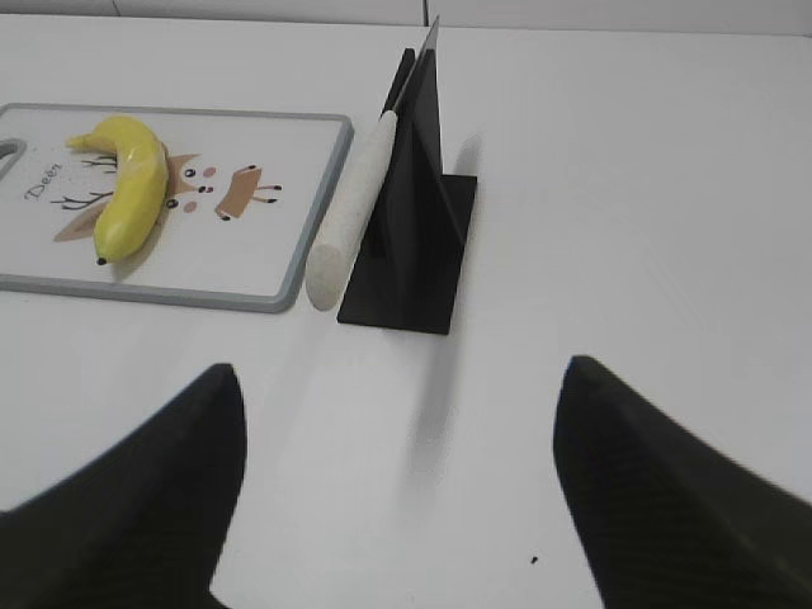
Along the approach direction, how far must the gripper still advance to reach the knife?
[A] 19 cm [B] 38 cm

A

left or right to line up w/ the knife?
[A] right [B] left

B

